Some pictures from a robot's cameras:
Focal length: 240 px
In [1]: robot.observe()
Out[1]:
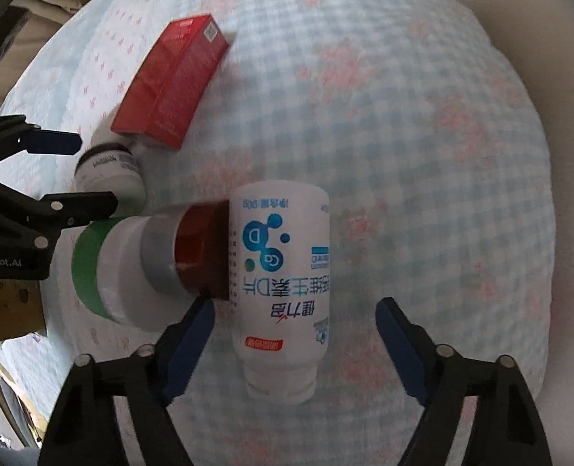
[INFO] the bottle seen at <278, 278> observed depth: 10.9cm.
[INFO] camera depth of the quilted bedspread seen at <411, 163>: 14.5cm.
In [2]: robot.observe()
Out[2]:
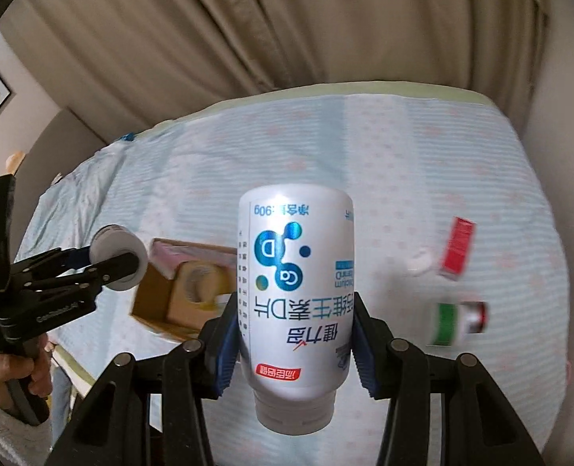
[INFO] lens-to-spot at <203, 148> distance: 70.9cm.
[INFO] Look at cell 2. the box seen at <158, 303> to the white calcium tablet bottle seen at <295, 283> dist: 49.6cm.
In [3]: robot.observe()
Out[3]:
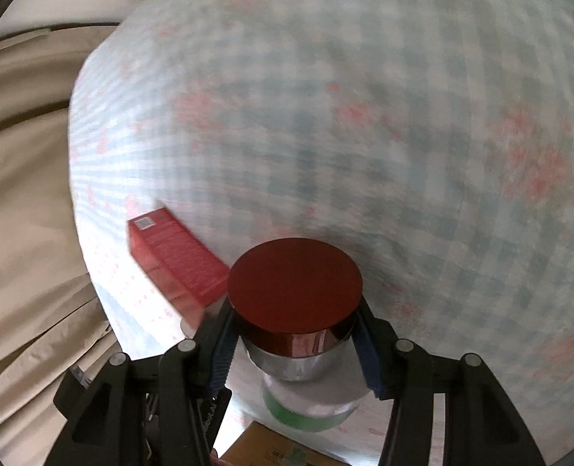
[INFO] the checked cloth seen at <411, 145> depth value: 8.8cm.
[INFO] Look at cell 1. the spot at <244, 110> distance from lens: 16.5cm.
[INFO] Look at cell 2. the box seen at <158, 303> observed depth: 46.4cm.
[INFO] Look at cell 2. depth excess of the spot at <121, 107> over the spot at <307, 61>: 19.9cm.
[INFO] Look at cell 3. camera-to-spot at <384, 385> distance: 5.9cm.
